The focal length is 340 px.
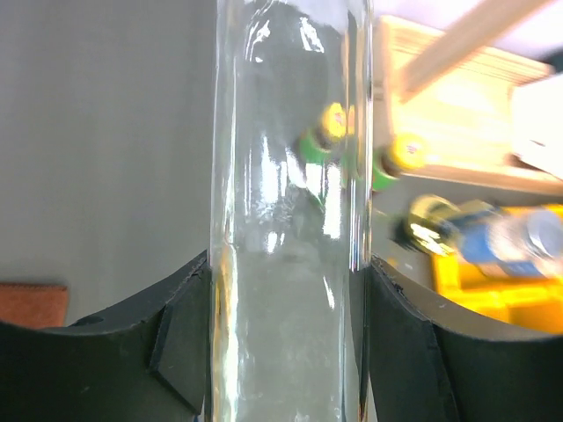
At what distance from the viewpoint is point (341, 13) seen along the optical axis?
0.439 ft

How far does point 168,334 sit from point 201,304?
0.027m

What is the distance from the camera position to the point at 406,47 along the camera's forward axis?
57.5 centimetres

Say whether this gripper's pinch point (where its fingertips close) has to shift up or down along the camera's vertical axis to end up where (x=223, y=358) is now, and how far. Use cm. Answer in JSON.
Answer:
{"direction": "down", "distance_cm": 2.8}

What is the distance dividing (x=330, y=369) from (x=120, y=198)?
1.153 ft

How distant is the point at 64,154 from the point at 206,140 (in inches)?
6.27

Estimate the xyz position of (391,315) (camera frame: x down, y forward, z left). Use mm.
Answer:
(27, 88, -27)

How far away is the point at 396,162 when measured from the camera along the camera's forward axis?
30.4 cm

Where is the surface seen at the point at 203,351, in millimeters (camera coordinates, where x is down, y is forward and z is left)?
(44, 109, 26)

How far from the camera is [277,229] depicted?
0.394ft

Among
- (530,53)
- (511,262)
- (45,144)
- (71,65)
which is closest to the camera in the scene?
(45,144)

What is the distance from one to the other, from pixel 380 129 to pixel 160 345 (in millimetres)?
485

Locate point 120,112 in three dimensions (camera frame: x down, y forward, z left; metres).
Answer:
(-0.120, 0.410, 0.200)

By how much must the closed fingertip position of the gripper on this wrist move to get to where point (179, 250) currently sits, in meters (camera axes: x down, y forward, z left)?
(0.026, 0.250, 0.124)

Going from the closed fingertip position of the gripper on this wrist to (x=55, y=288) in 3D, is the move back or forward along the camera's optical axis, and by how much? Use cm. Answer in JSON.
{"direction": "forward", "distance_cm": 18.4}

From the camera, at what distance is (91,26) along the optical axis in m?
0.421

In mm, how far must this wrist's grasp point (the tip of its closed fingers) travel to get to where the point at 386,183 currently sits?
219

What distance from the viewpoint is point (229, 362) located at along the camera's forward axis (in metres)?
0.107

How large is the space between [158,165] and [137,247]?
10.0 cm

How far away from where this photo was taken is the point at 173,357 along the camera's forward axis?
3.27 inches

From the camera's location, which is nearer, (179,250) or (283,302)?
(283,302)

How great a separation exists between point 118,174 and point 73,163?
47 millimetres

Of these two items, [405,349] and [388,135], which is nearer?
[405,349]

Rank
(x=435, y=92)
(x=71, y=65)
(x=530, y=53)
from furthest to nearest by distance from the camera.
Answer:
(x=530, y=53)
(x=435, y=92)
(x=71, y=65)

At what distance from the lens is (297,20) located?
132mm

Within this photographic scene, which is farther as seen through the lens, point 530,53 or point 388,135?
point 530,53

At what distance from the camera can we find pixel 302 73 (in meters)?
0.135
